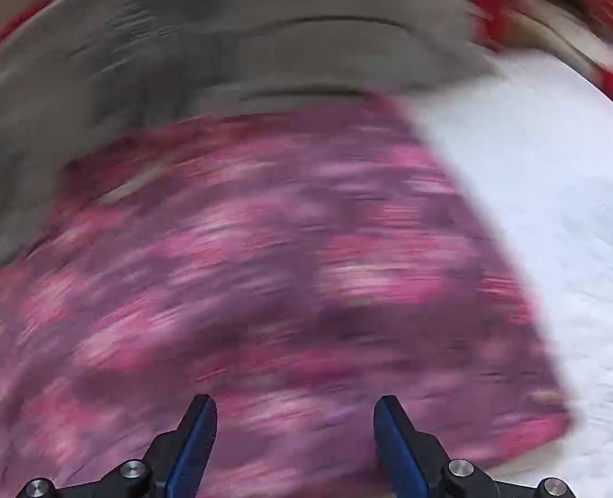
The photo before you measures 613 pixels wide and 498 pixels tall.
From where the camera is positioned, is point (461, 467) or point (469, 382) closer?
point (461, 467)

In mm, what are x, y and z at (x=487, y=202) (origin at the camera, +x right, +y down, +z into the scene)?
(123, -36, 213)

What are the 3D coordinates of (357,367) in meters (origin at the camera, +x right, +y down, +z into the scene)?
(0.023, 0.052, 0.144)

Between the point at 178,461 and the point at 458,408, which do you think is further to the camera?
the point at 458,408

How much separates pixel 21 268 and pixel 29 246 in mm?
32

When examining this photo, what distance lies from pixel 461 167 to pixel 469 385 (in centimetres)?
16.8

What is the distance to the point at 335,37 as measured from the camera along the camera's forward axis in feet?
0.853

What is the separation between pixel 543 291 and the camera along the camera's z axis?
0.546 ft

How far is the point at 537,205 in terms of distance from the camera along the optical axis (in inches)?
7.95

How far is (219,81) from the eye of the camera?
0.271 meters

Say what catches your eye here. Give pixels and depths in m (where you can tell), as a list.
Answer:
- grey garment (227, 41): 0.254 m
- purple garment (250, 314)

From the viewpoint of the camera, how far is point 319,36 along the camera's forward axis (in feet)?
0.848

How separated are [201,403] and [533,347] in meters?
0.152

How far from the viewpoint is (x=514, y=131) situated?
25.3 cm

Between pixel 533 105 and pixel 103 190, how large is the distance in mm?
425

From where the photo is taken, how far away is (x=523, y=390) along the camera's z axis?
0.125 m

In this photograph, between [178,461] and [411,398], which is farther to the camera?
[411,398]

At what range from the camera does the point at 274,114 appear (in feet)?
0.950
